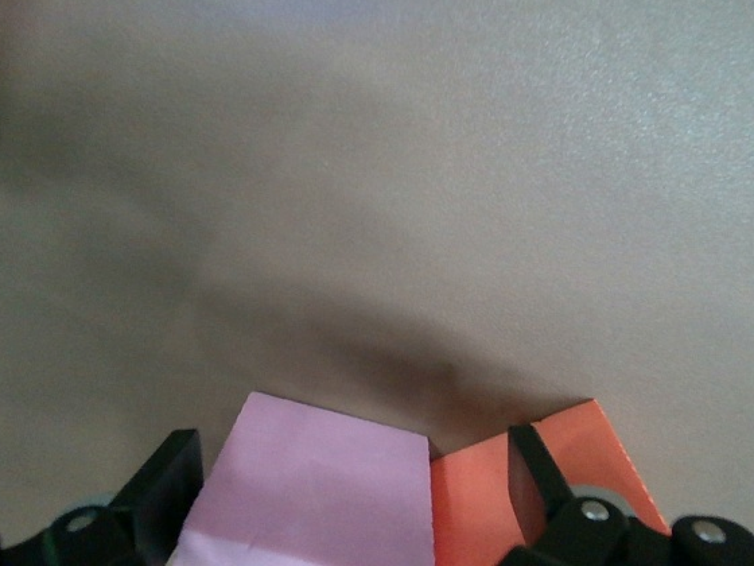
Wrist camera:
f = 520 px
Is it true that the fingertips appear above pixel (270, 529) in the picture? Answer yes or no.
Yes.
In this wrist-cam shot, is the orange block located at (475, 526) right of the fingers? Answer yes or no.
yes
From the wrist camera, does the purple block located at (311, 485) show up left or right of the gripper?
I'd say left.
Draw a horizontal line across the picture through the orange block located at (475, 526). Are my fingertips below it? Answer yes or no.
No.
